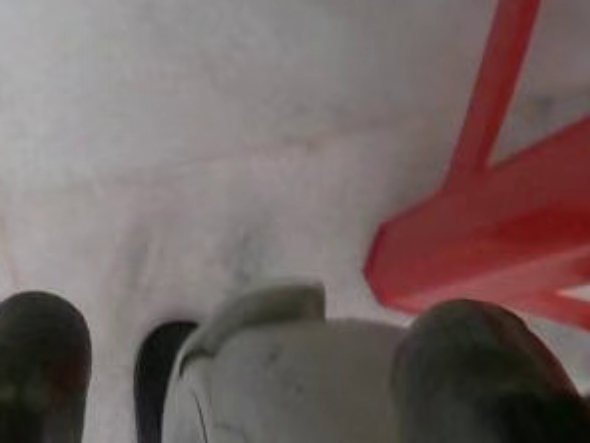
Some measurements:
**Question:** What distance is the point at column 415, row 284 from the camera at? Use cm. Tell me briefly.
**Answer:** Roughly 56.7cm.

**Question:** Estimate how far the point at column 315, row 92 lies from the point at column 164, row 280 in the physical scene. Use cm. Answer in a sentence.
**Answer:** It's about 18.7cm.

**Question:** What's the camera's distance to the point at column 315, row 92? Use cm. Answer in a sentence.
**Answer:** That's 65.3cm.

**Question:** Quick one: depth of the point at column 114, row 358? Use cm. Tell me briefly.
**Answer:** Roughly 59.4cm from the viewpoint.

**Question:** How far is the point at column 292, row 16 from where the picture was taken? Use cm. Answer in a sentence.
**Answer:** It's roughly 65.9cm from the lens.

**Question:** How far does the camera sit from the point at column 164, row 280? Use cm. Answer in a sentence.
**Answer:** It's about 60.9cm away.

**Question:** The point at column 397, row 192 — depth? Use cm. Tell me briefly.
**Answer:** About 65.1cm from the camera.

